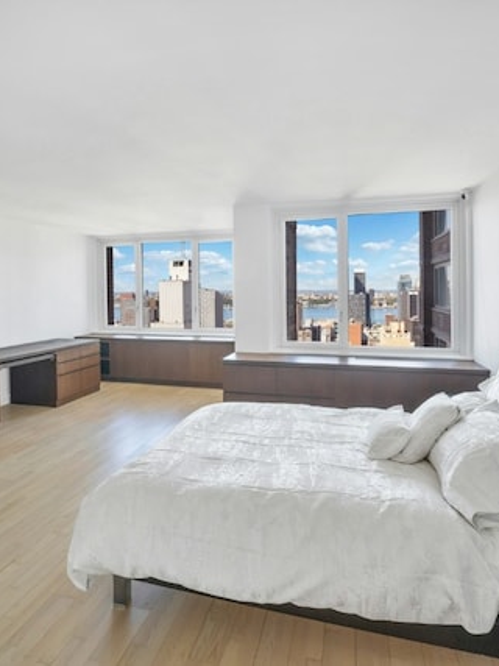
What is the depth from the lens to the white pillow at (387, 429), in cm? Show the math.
Edge pixels: (387, 409), (387, 460)
Actual size across the line of sight ≈ 26.9 cm
Apparent size = 460 − 409 = 51 px
Focal length ≈ 440 px
Distance = focal length × actual size / apparent size = 440 × 26.9 / 51 = 232.1 cm
